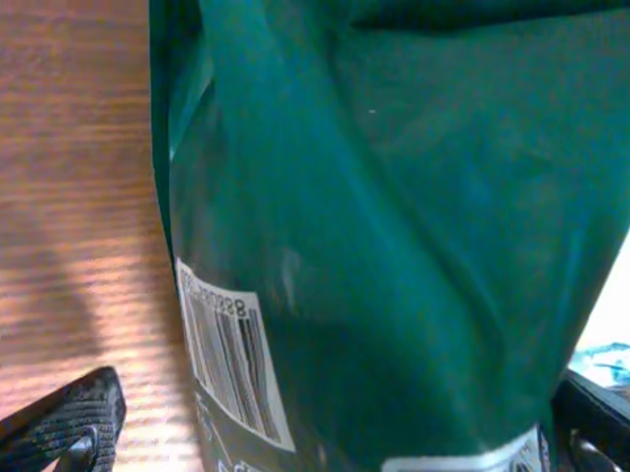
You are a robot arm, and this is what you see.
- estimated depth of point (43, 226): 10.1 centimetres
- depth of point (79, 328): 10.8 centimetres
- more remote of point (8, 240) and point (156, 417): point (156, 417)
- estimated depth of point (93, 215): 10.4 centimetres
- Euclidean distance point (43, 226) to point (28, 417): 4.6 centimetres
